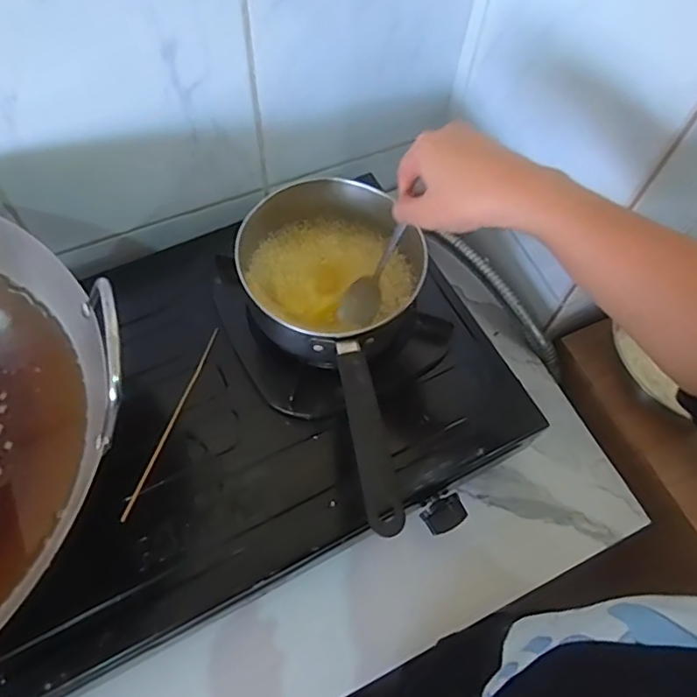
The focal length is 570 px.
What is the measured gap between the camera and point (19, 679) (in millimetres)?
430

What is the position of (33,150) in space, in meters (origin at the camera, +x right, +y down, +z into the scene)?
(-0.278, -0.175, 0.505)

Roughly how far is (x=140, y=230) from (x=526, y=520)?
52.2cm

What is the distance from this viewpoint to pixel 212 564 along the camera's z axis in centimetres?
47.8

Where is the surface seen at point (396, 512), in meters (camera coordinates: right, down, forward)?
(0.033, 0.113, 0.393)

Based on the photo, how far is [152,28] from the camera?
462 mm

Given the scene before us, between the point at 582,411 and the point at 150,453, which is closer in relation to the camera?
the point at 150,453

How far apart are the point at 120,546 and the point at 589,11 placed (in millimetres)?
574

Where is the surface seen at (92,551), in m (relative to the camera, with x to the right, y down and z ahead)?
(-0.207, 0.164, 0.463)

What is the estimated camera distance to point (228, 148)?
23.38 inches

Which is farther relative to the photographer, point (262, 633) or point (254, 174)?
point (254, 174)

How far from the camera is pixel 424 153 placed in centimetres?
39.1

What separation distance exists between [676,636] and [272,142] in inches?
21.93

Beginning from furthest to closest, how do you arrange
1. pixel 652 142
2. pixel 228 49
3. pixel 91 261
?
pixel 91 261 → pixel 228 49 → pixel 652 142

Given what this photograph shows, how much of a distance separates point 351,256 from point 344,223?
0.041 m

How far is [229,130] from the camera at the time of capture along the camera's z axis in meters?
0.575

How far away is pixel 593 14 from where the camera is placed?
0.451 m

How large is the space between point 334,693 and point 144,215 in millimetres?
507

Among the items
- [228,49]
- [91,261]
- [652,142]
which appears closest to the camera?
[652,142]

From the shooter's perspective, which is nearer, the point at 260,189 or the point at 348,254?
the point at 348,254

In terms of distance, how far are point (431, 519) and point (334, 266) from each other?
0.842 feet

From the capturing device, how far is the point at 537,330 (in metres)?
0.662

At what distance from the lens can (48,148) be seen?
0.512 m
